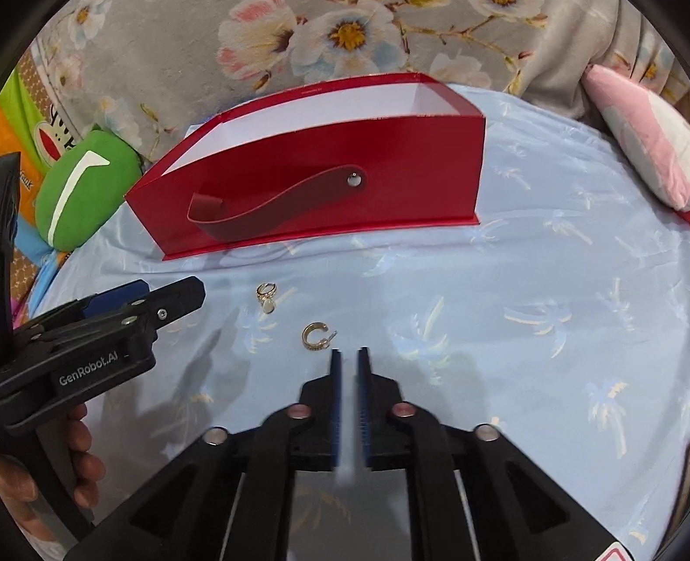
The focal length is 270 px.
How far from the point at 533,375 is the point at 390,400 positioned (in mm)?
93

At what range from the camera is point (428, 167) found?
0.572 ft

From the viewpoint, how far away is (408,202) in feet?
0.656

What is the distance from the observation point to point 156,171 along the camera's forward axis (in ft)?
0.788

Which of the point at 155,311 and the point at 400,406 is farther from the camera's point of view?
the point at 155,311

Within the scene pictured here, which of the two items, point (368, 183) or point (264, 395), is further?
point (368, 183)

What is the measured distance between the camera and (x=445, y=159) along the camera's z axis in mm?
167

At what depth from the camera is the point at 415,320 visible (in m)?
0.156

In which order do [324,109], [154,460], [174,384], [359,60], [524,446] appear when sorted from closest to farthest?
[524,446] → [154,460] → [174,384] → [324,109] → [359,60]

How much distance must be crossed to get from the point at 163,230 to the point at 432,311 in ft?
0.858

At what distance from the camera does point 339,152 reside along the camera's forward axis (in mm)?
170

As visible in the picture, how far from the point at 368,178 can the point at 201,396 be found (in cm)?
18.8

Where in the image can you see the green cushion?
(84, 190)

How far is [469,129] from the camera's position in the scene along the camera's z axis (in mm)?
146

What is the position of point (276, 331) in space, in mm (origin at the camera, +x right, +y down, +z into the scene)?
(-45, 33, 169)

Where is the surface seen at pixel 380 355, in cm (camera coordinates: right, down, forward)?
(1.9, 4.1, 14.6)

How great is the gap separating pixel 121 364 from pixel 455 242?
21.4cm

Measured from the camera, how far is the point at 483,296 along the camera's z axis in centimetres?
15.7
